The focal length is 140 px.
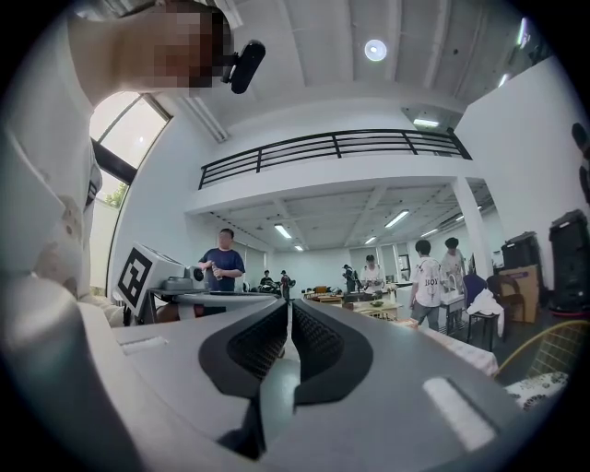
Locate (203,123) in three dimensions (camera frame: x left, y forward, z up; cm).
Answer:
(234.9, 268.9, 285.1)

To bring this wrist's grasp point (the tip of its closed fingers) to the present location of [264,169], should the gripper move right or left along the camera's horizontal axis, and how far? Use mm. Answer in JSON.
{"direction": "left", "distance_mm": 579}

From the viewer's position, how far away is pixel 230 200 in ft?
7.547

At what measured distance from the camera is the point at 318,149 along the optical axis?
7.844ft

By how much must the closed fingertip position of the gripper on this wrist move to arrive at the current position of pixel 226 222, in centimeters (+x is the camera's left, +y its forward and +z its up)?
(195.3, 372.4, 34.4)

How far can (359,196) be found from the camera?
110.44 inches

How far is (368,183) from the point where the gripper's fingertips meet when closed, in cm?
232.4

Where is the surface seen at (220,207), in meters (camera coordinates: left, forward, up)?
(1.414, 2.511, 0.480)

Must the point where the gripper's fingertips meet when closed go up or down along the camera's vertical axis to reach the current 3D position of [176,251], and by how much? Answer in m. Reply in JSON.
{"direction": "down", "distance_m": 0.318}

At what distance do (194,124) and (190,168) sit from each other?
47.62 inches

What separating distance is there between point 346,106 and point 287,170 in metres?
2.668

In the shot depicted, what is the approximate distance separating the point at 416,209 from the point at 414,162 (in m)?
2.324

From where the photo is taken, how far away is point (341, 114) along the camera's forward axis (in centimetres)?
264.9

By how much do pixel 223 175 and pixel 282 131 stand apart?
5.615 feet

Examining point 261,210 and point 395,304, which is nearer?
point 395,304

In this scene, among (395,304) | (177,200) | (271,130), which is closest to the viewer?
(395,304)

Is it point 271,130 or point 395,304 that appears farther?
point 271,130

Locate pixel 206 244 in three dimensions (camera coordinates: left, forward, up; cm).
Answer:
(216.5, 311.8, -30.1)

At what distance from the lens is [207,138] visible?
3.067 meters

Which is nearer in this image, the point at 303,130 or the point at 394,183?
the point at 394,183

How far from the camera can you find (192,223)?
8.985 ft

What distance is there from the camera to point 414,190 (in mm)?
2461

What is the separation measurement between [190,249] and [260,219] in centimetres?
190.7

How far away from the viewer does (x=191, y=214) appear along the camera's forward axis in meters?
2.655

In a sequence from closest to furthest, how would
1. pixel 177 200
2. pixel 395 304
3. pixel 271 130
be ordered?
pixel 395 304 → pixel 177 200 → pixel 271 130

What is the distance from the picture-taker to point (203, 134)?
2.881 meters

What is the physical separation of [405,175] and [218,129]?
4354mm
